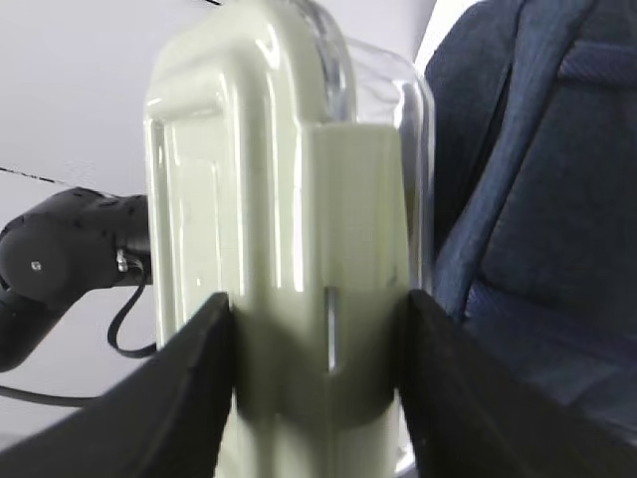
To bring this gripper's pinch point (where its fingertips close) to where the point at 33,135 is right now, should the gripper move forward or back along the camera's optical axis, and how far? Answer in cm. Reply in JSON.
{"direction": "forward", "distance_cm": 64.2}

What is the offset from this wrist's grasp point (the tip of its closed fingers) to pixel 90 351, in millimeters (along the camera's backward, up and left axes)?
(-778, -213, 420)

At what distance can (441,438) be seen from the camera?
8.4 cm

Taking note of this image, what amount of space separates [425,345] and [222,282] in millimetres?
46

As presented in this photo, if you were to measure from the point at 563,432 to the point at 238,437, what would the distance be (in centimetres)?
7.0

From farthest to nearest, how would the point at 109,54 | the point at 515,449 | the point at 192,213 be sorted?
the point at 109,54, the point at 192,213, the point at 515,449

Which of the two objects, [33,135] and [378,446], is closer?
[378,446]

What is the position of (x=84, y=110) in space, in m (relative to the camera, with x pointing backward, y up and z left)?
(-0.761, 0.171, 0.366)

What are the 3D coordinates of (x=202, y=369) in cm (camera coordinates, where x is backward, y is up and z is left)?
(-8.5, -2.6, 2.1)

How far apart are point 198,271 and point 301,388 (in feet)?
0.155

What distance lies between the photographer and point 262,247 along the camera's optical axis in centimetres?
9.5

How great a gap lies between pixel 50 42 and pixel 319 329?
2.611 ft

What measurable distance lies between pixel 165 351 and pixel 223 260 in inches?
0.99

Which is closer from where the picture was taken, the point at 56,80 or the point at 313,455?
the point at 313,455

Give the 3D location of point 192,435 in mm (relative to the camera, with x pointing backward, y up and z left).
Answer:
(-78, -34, 20)

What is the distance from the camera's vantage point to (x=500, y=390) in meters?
0.076

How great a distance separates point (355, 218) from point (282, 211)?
0.046 feet

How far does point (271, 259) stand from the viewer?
94mm

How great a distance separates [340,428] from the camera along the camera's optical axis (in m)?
0.094

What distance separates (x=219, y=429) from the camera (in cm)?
10.0

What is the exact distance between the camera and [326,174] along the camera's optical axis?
0.086m

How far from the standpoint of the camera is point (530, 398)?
7.4 centimetres

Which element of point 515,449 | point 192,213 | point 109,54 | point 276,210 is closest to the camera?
point 515,449

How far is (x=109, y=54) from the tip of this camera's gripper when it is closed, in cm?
74.6

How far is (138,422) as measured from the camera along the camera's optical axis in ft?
0.220

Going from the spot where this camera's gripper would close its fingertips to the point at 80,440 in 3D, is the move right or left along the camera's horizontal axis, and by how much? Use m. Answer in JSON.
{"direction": "left", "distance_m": 0.029}
